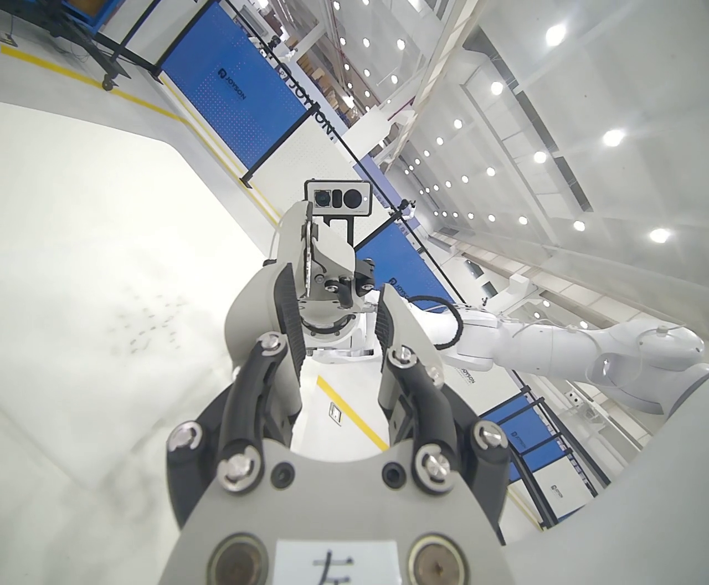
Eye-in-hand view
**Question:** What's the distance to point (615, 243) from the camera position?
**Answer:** about 5.31 m

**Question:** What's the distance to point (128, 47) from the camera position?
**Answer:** about 2.35 m

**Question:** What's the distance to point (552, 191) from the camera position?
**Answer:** about 5.71 m

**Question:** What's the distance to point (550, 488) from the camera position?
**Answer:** about 4.41 m

